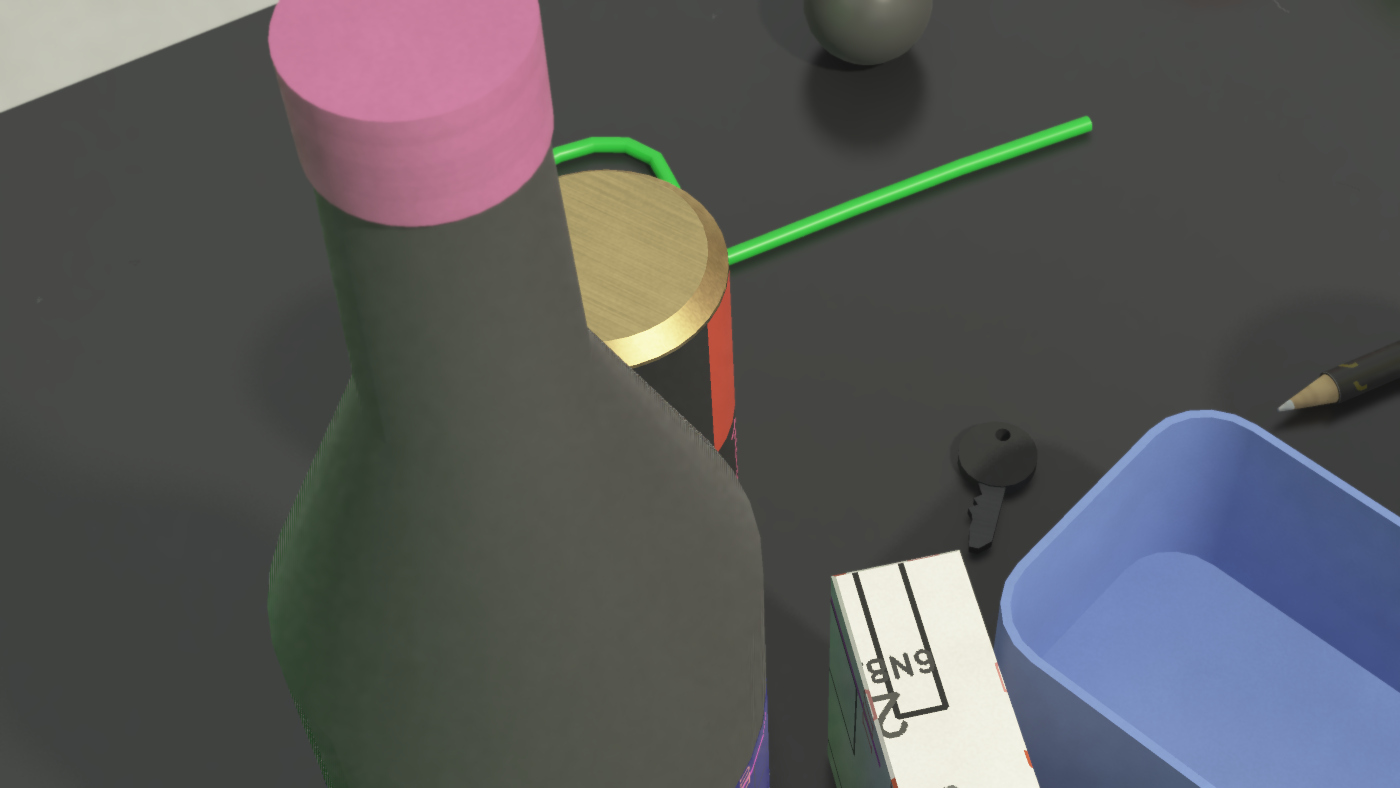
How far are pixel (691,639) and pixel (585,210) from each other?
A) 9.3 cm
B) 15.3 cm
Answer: B)
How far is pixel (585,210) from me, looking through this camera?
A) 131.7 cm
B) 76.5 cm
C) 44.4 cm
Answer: C)
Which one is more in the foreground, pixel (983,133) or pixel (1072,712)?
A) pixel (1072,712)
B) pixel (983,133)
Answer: A)
